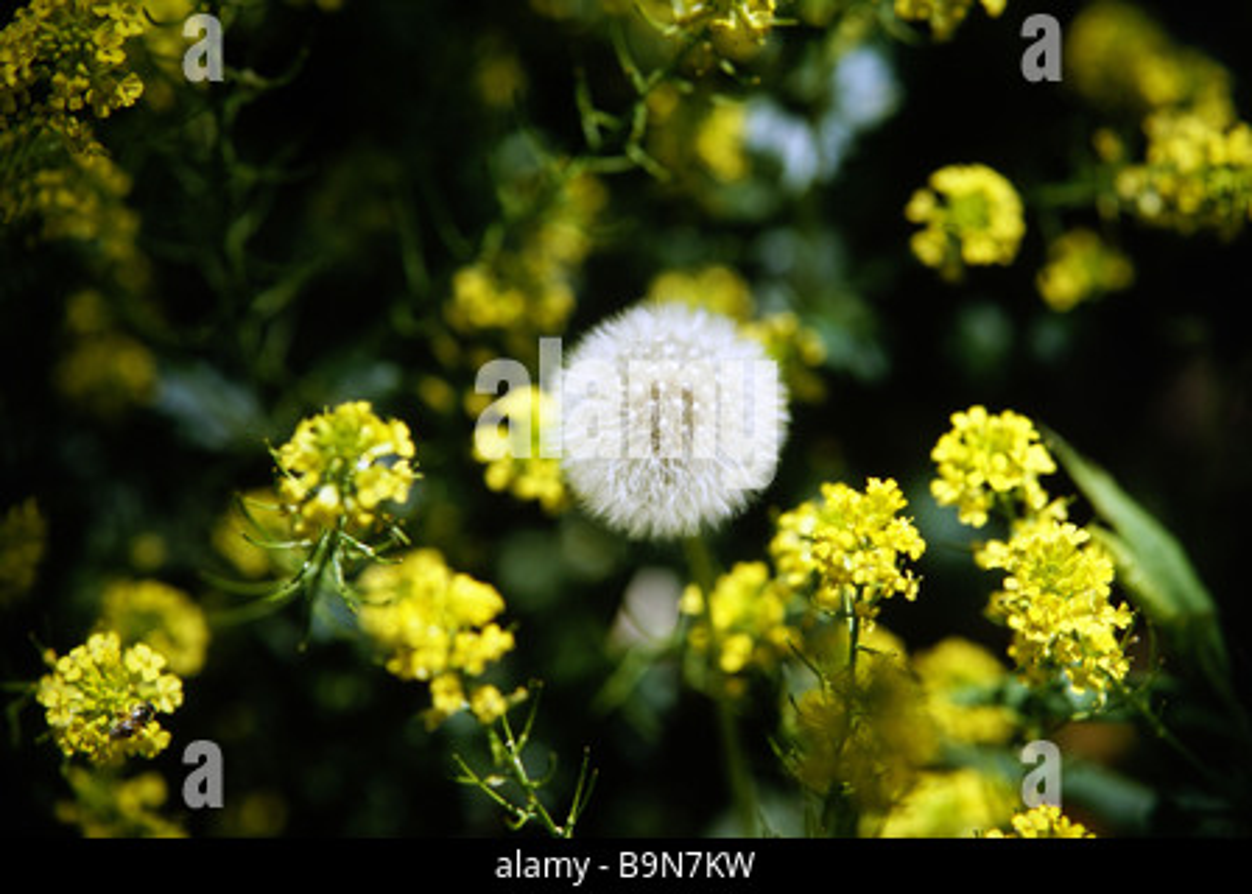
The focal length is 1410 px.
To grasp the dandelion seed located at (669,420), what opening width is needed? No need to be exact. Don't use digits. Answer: five centimetres
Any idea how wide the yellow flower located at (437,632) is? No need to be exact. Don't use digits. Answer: three centimetres
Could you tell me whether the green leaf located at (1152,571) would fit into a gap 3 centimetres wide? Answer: yes
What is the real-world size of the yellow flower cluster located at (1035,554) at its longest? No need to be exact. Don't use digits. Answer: six centimetres
